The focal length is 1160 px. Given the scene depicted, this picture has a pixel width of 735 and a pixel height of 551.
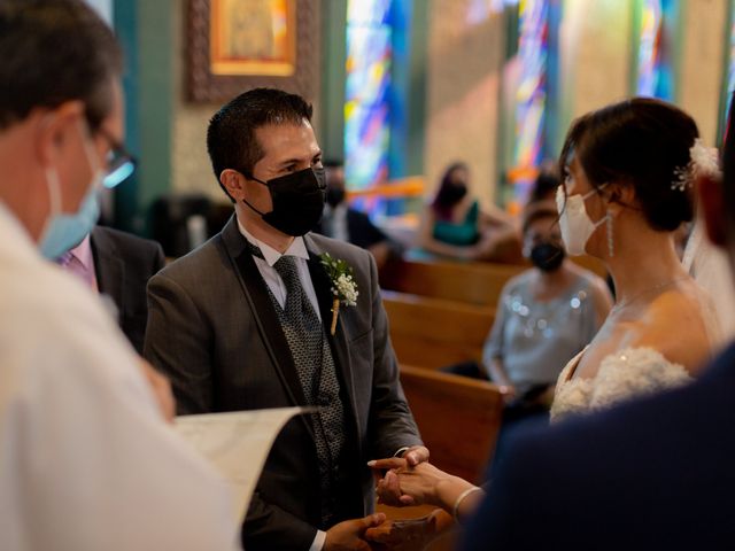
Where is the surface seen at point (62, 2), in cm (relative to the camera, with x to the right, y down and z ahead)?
(-40, -35, 150)

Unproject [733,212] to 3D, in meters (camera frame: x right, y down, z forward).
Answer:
(0.36, -0.06, 1.15)

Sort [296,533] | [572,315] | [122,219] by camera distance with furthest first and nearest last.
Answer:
1. [122,219]
2. [572,315]
3. [296,533]

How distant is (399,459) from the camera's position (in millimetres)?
2701

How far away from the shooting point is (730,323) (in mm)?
2570

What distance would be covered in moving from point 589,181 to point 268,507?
103 cm

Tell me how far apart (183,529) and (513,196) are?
1116 cm

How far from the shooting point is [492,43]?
11453 millimetres

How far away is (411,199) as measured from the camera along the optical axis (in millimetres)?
10859

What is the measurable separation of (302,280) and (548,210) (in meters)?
3.19

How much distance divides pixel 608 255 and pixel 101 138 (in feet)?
4.72

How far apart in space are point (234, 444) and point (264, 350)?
97 cm

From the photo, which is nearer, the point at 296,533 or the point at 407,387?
the point at 296,533

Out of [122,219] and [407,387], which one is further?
[122,219]

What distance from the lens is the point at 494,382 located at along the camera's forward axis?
571 cm

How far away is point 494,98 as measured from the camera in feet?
38.2

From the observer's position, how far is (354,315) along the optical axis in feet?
9.27

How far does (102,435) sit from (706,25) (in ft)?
50.2

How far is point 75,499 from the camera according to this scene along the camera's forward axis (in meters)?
1.28

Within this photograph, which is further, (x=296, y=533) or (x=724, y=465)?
(x=296, y=533)

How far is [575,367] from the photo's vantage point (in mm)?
2709

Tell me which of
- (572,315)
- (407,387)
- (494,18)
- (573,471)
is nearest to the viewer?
(573,471)

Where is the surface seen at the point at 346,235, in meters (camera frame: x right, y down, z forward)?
(-0.15, -0.28, 8.22)
